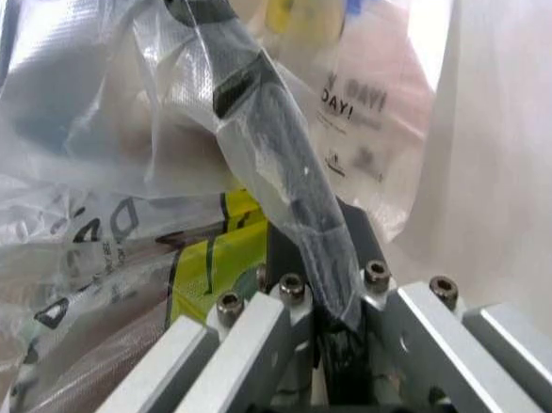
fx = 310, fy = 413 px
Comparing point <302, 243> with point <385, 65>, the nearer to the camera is point <302, 243>.
